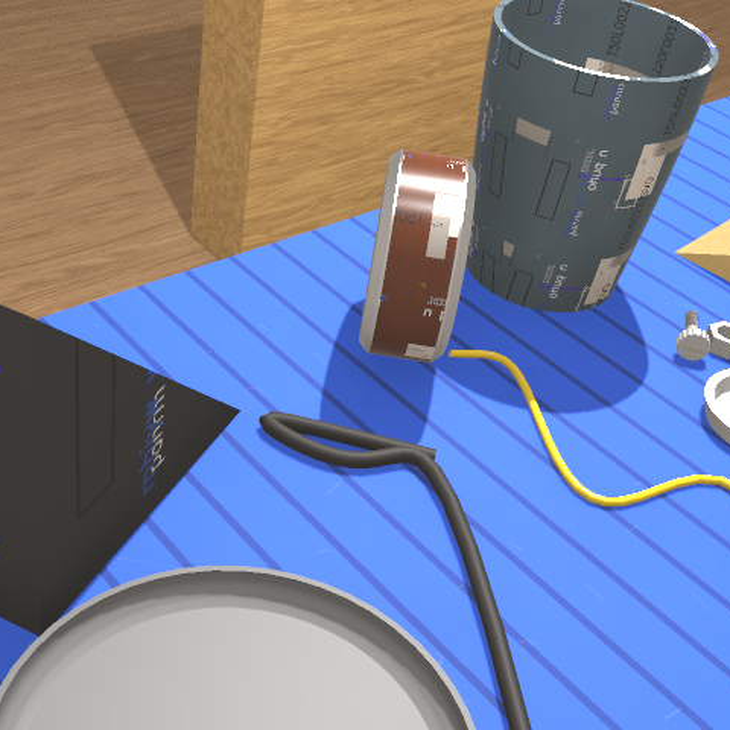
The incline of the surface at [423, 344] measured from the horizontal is 68°.
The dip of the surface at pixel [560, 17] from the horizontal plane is 88°.
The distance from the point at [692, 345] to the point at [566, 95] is 0.130 meters.
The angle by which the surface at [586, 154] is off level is 86°.
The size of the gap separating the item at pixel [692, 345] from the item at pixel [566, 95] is 0.034 meters.
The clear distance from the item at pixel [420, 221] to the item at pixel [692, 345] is 0.105 meters.
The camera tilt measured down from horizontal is 37°.
